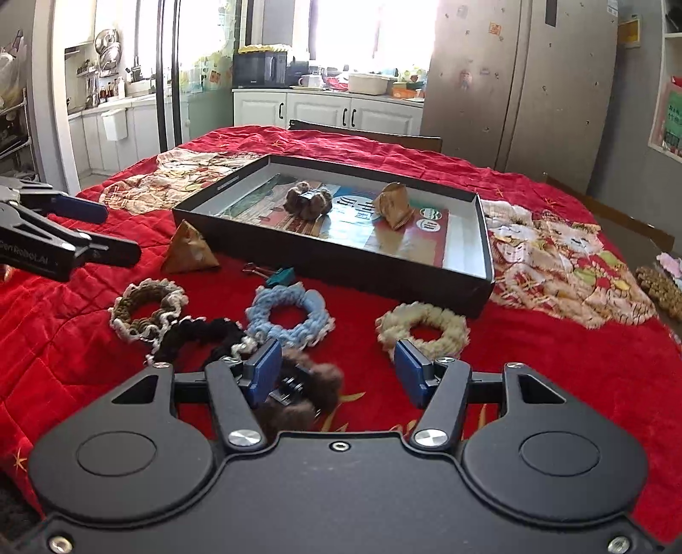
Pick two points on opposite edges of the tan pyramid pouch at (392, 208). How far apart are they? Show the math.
True span ≈ 4.3 cm
Endpoints: (382, 219), (407, 193)
Span in pixels = √((407 − 382)² + (219 − 193)²) = 36 px
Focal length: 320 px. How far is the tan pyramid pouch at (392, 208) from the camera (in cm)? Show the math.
Distance = focal length × true span / span in pixels = 320 × 4.3 / 36 = 38.2 cm
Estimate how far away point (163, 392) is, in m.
0.066
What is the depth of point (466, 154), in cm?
137.1
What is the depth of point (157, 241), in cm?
32.2
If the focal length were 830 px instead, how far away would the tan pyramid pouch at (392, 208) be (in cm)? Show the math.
Distance = focal length × true span / span in pixels = 830 × 4.3 / 36 = 99.1 cm
